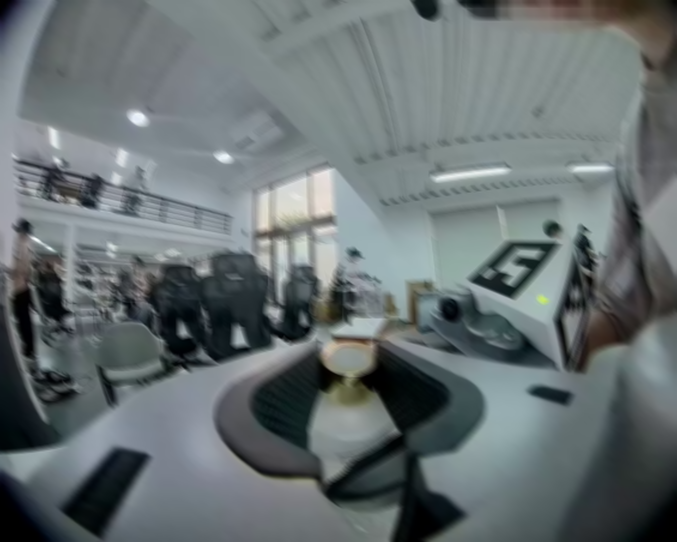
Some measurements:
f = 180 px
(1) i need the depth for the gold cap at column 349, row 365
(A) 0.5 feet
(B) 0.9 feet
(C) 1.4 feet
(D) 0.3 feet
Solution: D
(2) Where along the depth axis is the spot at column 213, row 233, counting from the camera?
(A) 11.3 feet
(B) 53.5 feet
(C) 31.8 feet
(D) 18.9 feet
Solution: D
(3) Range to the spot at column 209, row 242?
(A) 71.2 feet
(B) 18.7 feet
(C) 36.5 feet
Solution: B
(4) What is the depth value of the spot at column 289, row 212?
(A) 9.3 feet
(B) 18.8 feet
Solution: B
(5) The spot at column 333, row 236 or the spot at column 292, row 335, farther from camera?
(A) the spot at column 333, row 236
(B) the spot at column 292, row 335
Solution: A
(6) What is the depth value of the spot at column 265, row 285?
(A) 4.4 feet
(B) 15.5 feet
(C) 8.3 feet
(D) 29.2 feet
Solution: A
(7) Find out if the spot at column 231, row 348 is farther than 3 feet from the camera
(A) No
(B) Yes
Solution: B
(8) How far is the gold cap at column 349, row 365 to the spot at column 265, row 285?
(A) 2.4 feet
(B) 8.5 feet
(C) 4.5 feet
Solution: C
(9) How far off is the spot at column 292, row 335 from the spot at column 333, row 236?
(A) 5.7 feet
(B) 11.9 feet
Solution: B
